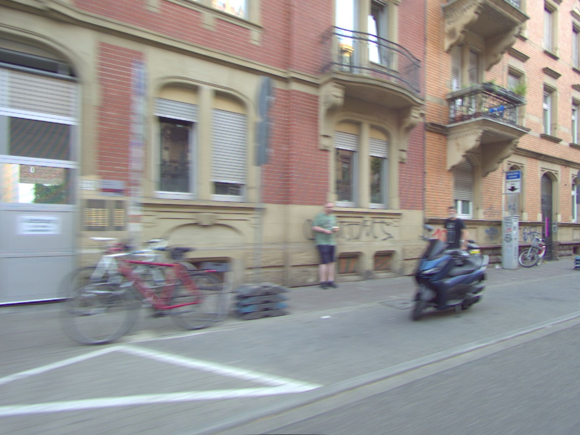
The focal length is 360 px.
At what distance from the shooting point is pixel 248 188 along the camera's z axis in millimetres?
7317

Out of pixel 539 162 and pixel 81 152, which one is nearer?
pixel 81 152

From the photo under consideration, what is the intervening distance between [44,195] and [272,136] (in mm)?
4246

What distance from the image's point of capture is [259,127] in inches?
215

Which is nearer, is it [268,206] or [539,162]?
[268,206]

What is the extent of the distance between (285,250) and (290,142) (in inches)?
88.5

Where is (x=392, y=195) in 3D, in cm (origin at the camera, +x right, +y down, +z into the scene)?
(272, -57, 953)

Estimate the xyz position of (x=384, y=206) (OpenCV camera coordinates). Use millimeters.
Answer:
(2517, -268, 9496)

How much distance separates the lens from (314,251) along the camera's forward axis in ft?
26.0

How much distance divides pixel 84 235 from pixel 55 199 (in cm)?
71

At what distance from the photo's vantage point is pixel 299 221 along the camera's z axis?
25.8 feet

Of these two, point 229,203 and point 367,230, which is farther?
point 367,230

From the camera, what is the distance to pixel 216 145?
23.4ft

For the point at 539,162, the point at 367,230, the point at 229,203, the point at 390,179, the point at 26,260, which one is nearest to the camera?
the point at 26,260

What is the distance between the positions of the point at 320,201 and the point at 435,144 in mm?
4737

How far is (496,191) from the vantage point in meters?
12.4

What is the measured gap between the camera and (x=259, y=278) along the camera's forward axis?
7.27 m

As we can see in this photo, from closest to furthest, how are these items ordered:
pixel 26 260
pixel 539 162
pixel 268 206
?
1. pixel 26 260
2. pixel 268 206
3. pixel 539 162

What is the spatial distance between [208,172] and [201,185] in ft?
1.04

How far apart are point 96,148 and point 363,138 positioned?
5.98 metres

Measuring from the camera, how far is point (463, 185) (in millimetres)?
11786

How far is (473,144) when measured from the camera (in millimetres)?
10220

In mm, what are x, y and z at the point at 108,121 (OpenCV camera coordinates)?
(-3010, -1535, 5930)
